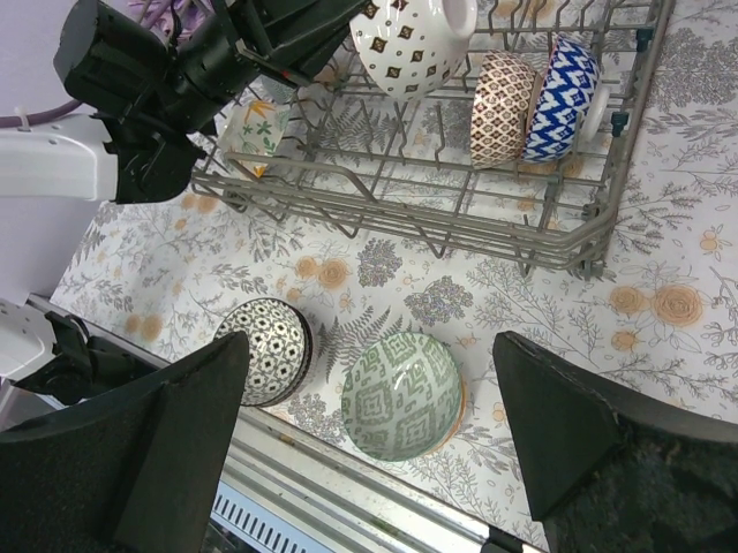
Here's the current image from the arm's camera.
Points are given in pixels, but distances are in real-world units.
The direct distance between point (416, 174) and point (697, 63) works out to 314 millimetres.
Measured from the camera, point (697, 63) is 468 millimetres away.
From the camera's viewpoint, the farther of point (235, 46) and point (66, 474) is point (235, 46).
